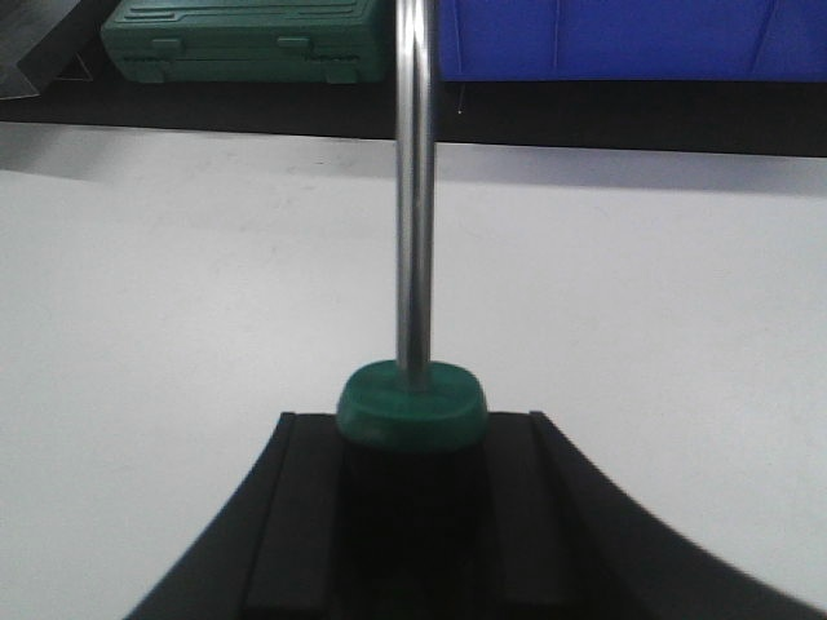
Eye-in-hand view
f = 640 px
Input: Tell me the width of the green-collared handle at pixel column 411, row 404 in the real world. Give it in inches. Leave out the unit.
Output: 0.5
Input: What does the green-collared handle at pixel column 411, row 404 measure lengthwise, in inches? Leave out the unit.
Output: 0.9
